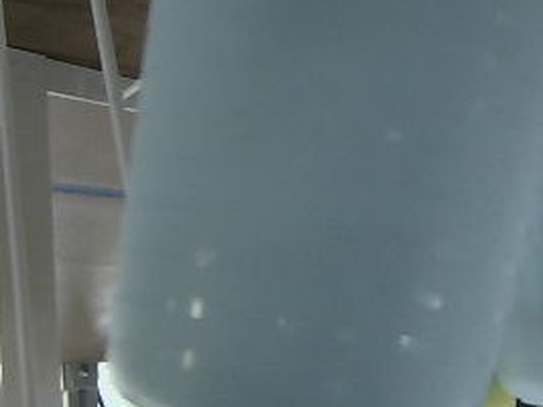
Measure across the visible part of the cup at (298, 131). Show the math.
Physical size ≈ 6.3 cm
Edges: (142, 102), (541, 178)
Apparent size = √((541 − 142)² + (178 − 102)²) = 406 px
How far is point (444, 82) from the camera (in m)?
0.132
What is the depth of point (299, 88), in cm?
12.7
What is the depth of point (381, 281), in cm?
12.6
